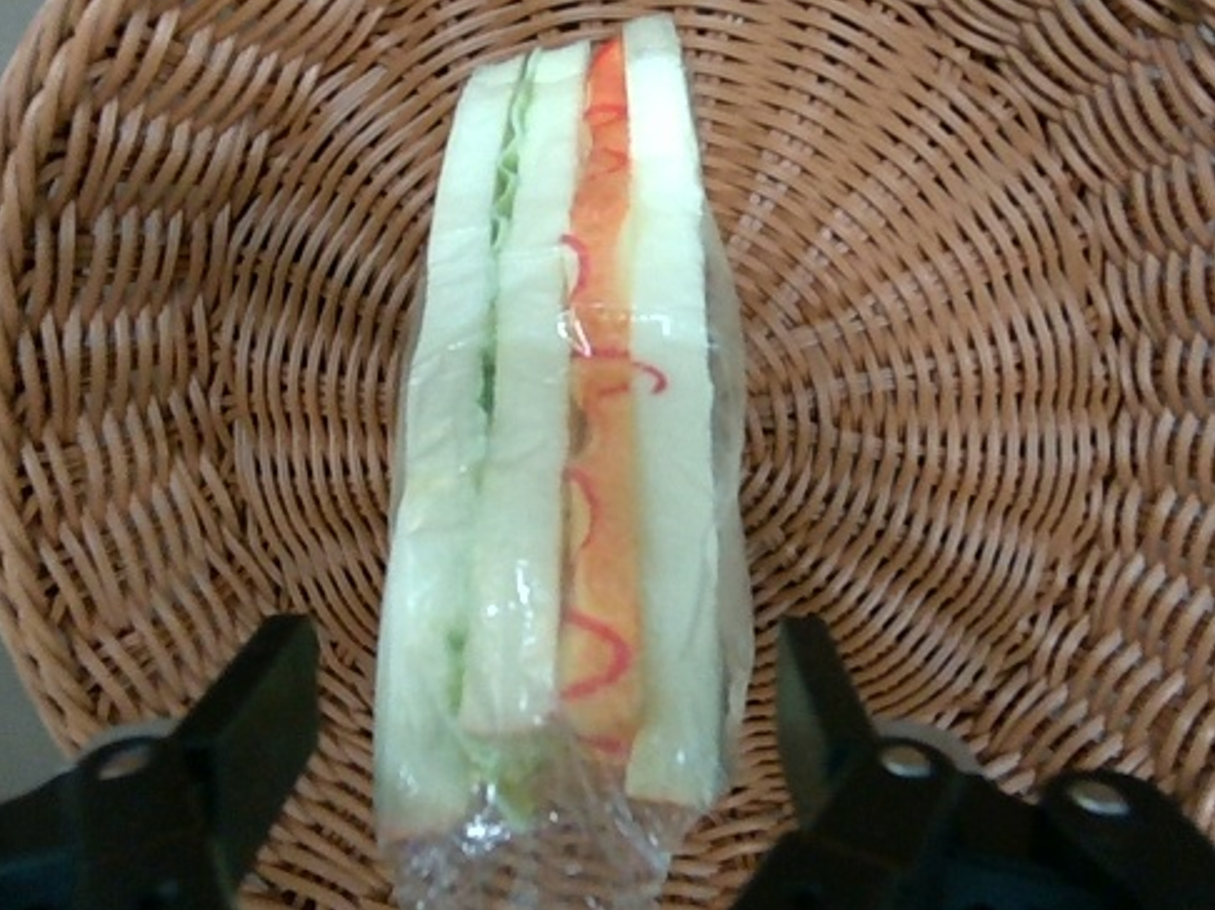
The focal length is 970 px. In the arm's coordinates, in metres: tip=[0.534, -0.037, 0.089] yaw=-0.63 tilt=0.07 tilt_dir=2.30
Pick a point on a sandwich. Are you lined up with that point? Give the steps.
Sandwich: pixel (571, 451)
Where the gripper would land: (552, 648)
Error right in the picture ≈ 0.007 m
Error up in the picture ≈ 0.040 m
Picture right, in the arm's axes = (cos(yaw), sin(yaw)) = (cos(-0.63), sin(-0.63)) = (0.808, -0.589)
Picture up, in the arm's axes = (-sin(yaw), cos(yaw)) = (0.589, 0.808)
Move = error right × picture right + error up × picture up = 0.007 × (0.808, -0.589) + 0.040 × (0.589, 0.808) = (0.029, 0.028) m
Target = tip + move = (0.534, -0.037) + (0.029, 0.028) = (0.563, -0.009) m
Length of the move = √(0.029² + 0.028²) = 0.040 m
Lined up (within 0.02 m)? 0.040 ≥ 0.02, so no
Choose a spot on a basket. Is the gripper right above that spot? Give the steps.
Basket: pixel (1018, 301)
Where the gripper would land: (552, 648)
Error right in the picture ≈ 0.099 m
Error up in the picture ≈ 0.050 m
Picture right, in the arm's axes = (cos(yaw), sin(yaw)) = (cos(-0.63), sin(-0.63)) = (0.808, -0.589)
Picture up, in the arm's axes = (-sin(yaw), cos(yaw)) = (0.589, 0.808)
Move = error right × picture right + error up × picture up = 0.099 × (0.808, -0.589) + 0.050 × (0.589, 0.808) = (0.109, -0.018) m
Target = tip + move = (0.534, -0.037) + (0.109, -0.018) = (0.643, -0.055) m
Length of the move = √(0.109² + (-0.018)²) = 0.110 m
Lined up (within 0.02 m)? 0.110 ≥ 0.02, so no
